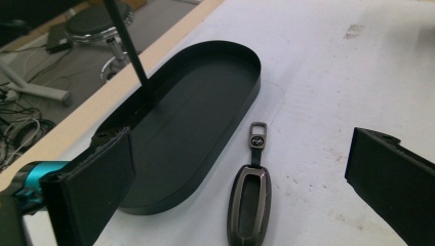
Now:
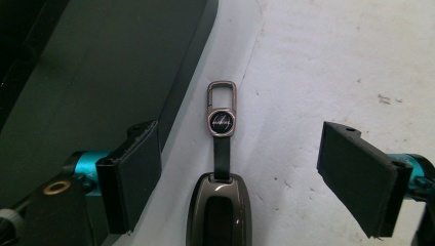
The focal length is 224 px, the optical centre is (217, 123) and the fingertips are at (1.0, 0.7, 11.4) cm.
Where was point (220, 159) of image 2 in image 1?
[255, 158]
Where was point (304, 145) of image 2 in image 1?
[306, 160]
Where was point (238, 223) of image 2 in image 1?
[263, 192]
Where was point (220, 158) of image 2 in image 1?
[255, 158]
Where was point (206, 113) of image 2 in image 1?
[248, 137]
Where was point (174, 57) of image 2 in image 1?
[233, 109]
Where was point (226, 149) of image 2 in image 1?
[259, 154]
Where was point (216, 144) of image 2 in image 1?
[253, 151]
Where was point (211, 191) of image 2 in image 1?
[249, 171]
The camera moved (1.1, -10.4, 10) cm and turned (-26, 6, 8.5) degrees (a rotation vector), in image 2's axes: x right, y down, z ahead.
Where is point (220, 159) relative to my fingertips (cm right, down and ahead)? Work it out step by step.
Match in image 1: (255, 158)
Lens distortion: small
Corrected for the turn = (255, 158) rotated by (26, -6, -8.5) degrees = (229, 50)
Disparity in y = 50 - 159 = -109 px
Pixels from centre = 50 - 123 = -73 px
Depth = (focal length * move down - pixels from centre * move ahead) / disparity = (224 * (-10.4) - (-73) * 10) / (-109) = (-2329.6 - (-730)) / (-109) = -1599.6 / (-109) = 14.7 cm
Right of the camera = (x - centre x) * depth / focal length = (220 - 217) * 14.7 / 224 = 0.2 cm
Down from the camera = (y - centre y) * depth / focal length = (159 - 123) * 14.7 / 224 = 2.4 cm
From the fingertips = (right, down, depth) - fingertips = (0.2, 2.4, 14.7) - (1.0, 0.7, 11.4) = (-0.8, 1.7, 3.3) cm
Between the fingers? no
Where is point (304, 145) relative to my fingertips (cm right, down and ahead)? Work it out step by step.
Match in image 1: (306, 160)
Lens distortion: small
Corrected for the turn = (306, 160) rotated by (26, -6, -8.5) degrees = (279, 45)
Disparity in y = 45 - 145 = -100 px
Pixels from centre = 45 - 123 = -78 px
Depth = (focal length * move down - pixels from centre * move ahead) / disparity = (224 * (-10.4) - (-78) * 10) / (-100) = (-2329.6 - (-780)) / (-100) = -1549.6 / (-100) = 15.5 cm
Right of the camera = (x - centre x) * depth / focal length = (304 - 217) * 15.5 / 224 = 6.0 cm
Down from the camera = (y - centre y) * depth / focal length = (145 - 123) * 15.5 / 224 = 1.5 cm
From the fingertips = (right, down, depth) - fingertips = (6.0, 1.5, 15.5) - (1.0, 0.7, 11.4) = (5.0, 0.8, 4.1) cm
Between the fingers? no
